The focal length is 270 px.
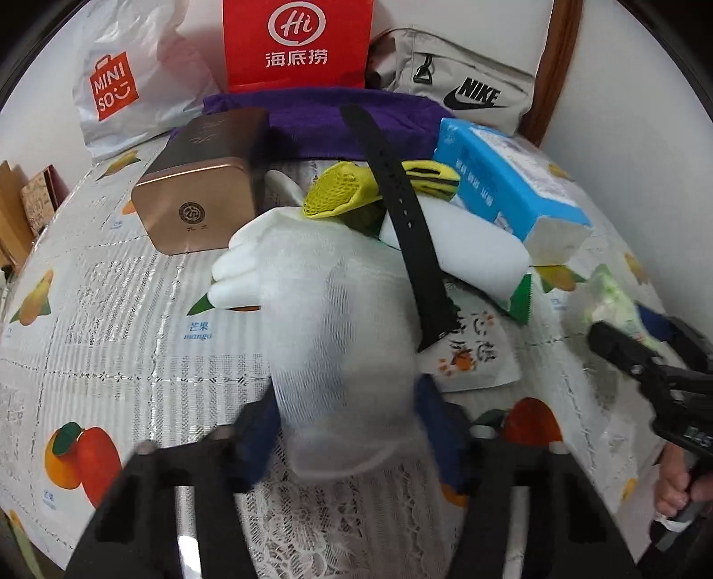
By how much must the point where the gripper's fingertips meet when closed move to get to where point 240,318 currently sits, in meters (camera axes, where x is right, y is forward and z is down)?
(-0.060, 0.010, -0.030)

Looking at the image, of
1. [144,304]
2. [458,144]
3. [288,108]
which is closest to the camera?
[144,304]

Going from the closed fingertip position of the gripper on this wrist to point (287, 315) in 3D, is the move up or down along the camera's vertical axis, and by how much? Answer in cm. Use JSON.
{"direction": "up", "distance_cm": 3.3}

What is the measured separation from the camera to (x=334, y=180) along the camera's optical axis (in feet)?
0.44

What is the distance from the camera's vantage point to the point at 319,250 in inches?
4.97

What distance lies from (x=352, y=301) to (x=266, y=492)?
94mm

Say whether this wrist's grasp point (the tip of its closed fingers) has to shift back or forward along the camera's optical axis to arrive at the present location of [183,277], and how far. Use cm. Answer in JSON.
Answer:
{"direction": "forward", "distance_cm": 2.2}

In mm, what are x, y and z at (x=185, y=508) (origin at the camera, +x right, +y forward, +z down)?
(-78, 84, 93)

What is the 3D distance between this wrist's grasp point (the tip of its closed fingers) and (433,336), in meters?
0.05

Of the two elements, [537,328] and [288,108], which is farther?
[288,108]

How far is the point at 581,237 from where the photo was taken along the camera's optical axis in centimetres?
16.3

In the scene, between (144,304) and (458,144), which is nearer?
(144,304)

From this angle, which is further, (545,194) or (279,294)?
(545,194)

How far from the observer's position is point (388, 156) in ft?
0.38

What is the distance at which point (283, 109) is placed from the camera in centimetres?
32.2

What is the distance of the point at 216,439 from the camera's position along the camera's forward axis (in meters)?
0.07

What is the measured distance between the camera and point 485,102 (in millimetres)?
349

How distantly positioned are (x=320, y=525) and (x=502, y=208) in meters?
0.23

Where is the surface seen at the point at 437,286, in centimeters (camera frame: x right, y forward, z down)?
(4.1, 12.6, -1.1)

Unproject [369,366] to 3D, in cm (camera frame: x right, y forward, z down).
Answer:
(0.7, 10.6, 2.2)

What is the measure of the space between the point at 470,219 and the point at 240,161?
13.2cm

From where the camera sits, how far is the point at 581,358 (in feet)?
0.48

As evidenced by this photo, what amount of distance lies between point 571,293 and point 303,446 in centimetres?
23.5

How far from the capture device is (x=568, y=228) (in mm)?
152

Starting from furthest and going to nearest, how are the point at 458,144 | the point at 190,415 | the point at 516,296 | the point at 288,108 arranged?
the point at 288,108
the point at 458,144
the point at 516,296
the point at 190,415

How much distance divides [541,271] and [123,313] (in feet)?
1.03

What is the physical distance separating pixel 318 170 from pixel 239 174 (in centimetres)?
11.8
